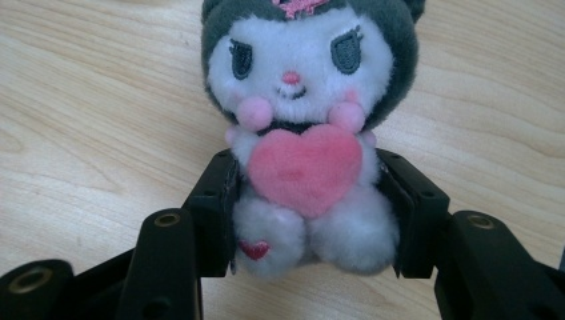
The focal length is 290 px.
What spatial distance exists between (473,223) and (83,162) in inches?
6.21

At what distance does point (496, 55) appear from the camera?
0.163m

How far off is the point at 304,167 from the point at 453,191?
0.391 ft

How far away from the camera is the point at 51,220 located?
0.135m

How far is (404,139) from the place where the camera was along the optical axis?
0.154 metres

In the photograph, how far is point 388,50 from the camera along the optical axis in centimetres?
7.5

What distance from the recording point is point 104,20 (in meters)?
0.145

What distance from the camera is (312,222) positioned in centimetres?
7.7

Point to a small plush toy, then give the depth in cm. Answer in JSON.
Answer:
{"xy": [304, 114], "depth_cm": 7.9}

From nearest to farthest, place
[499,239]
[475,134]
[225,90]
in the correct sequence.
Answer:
[499,239] → [225,90] → [475,134]

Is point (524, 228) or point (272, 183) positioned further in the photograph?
point (524, 228)

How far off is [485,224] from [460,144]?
10.5 centimetres

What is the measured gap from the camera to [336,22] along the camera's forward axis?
0.073 meters

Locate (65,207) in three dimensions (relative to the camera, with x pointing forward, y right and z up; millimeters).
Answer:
(136, -102, -22)

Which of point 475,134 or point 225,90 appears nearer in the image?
point 225,90

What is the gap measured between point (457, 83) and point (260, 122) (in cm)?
13.4

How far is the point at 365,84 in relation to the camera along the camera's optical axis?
7.7 centimetres

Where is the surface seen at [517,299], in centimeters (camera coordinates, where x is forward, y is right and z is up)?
(4.6, 3.8, -2.2)
